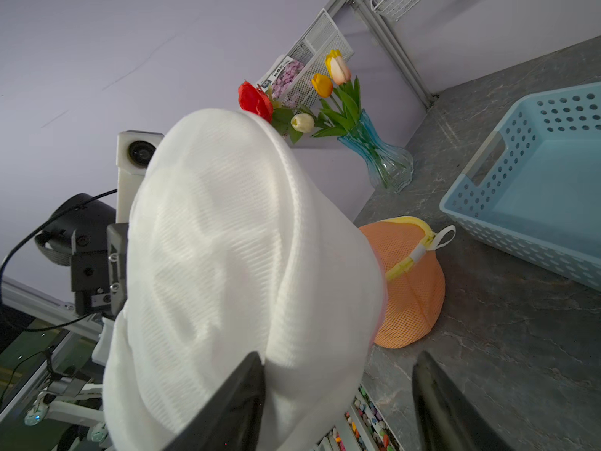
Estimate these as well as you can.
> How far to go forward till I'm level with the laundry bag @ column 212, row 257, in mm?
23 millimeters.
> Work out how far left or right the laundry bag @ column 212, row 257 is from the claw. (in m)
Left 0.050 meters.
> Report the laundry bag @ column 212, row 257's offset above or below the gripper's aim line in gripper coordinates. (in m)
Up 0.030 meters.
